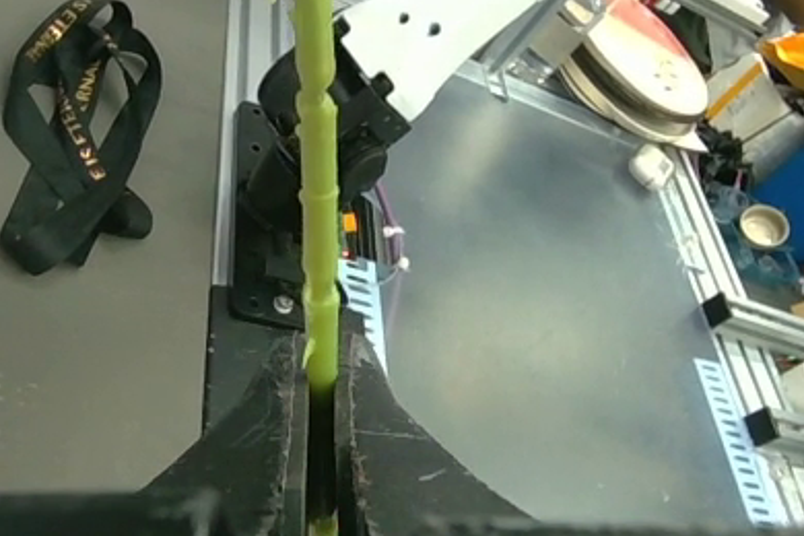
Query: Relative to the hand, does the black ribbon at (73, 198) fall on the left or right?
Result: left
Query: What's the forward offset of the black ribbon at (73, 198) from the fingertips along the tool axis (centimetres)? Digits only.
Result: 27.6
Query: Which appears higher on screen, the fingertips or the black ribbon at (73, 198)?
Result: the black ribbon at (73, 198)
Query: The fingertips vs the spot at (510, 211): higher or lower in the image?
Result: lower
